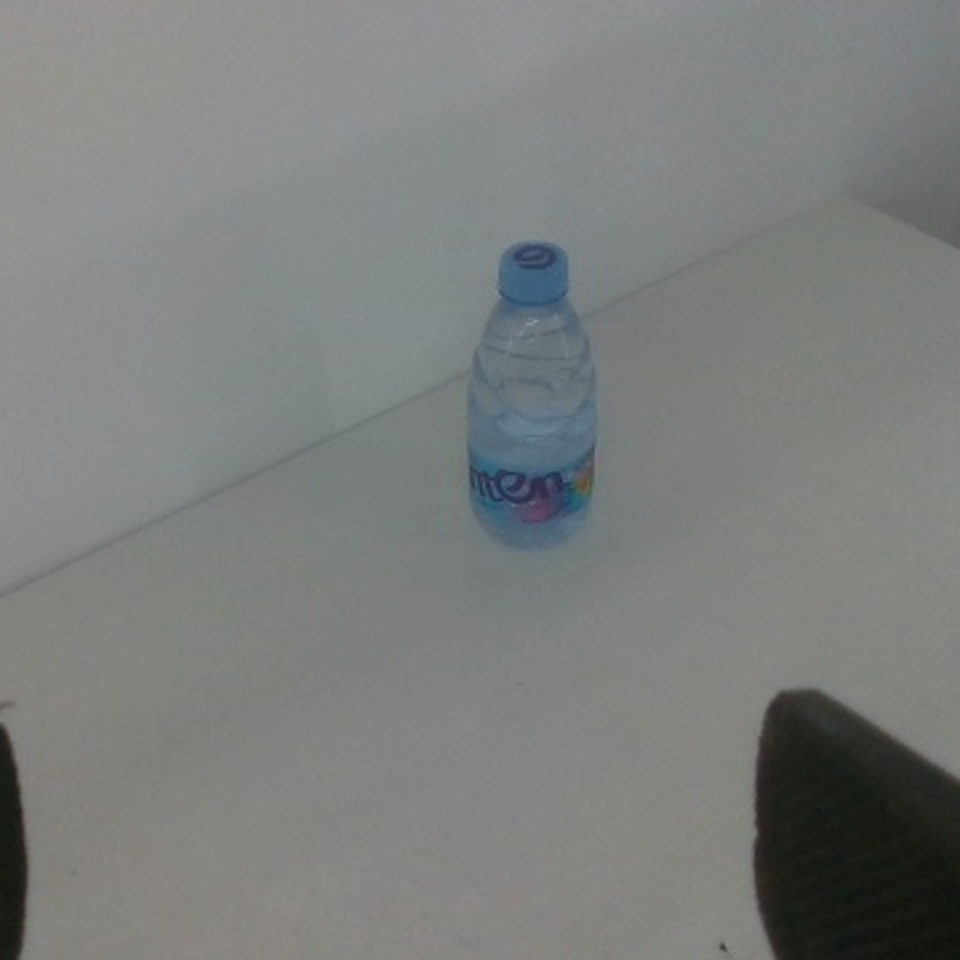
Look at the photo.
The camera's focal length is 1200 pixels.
Query: Does the bottle fit in 6 inches of space side to side? True or false?
Result: True
Query: Please report the distance between the lens and the bottle.
Result: 22 inches
